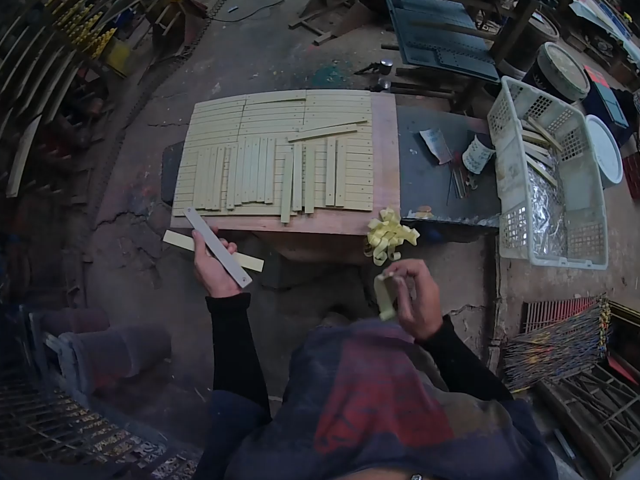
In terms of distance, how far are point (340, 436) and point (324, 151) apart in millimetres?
594

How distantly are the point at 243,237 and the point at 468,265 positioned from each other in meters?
1.295

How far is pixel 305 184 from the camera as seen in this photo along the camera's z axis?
2.049 ft

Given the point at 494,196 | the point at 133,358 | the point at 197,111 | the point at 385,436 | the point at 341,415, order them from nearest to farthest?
1. the point at 385,436
2. the point at 341,415
3. the point at 494,196
4. the point at 197,111
5. the point at 133,358

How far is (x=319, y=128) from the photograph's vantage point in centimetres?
64.0

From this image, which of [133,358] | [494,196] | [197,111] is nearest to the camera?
[494,196]

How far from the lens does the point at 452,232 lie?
106.0cm

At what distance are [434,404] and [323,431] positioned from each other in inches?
4.61

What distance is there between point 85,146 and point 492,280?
152.21 inches

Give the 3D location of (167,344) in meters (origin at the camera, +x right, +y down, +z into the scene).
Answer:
(-1.082, 0.742, 1.553)

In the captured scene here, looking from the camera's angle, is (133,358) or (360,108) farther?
(133,358)

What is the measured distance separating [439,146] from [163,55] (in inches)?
111.57

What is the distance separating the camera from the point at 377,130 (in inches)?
25.04

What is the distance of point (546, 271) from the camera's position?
4.108ft

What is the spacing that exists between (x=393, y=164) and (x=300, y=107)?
294mm

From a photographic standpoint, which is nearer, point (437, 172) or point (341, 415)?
point (341, 415)

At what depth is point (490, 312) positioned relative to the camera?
1.259m

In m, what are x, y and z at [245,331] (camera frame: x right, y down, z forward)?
(-0.115, 0.140, 0.381)

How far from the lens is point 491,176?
0.601 m

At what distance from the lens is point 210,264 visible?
1.229 ft

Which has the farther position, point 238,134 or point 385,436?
point 238,134

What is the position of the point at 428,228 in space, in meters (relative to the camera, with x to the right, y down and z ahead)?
(0.511, -0.055, 1.182)

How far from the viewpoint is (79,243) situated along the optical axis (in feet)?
5.891
